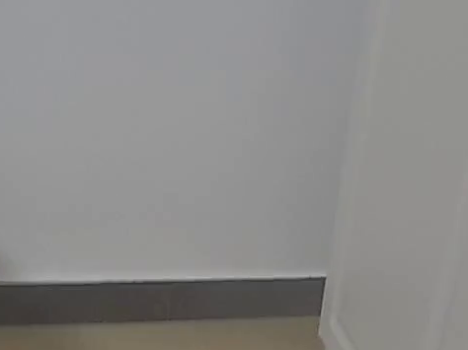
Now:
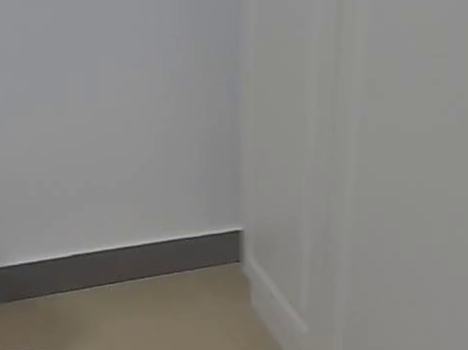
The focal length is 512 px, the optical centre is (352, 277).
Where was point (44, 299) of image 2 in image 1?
[64, 328]
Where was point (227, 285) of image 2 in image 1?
[295, 345]
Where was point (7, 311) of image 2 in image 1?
[15, 337]
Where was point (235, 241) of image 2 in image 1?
[315, 291]
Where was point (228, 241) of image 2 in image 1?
[306, 289]
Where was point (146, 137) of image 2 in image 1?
[218, 147]
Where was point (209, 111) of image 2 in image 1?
[301, 126]
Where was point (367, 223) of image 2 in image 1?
out of view
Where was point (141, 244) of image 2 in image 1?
[193, 278]
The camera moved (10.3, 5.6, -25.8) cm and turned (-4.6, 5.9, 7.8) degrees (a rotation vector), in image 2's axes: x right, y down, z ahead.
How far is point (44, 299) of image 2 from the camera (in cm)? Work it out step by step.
Match in image 1: (64, 328)
Lens distortion: too large to triangulate
Depth by eye ≈ 110.4 cm
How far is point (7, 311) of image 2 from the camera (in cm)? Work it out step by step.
Match in image 1: (15, 337)
Lens distortion: too large to triangulate
Depth by eye ≈ 104.6 cm
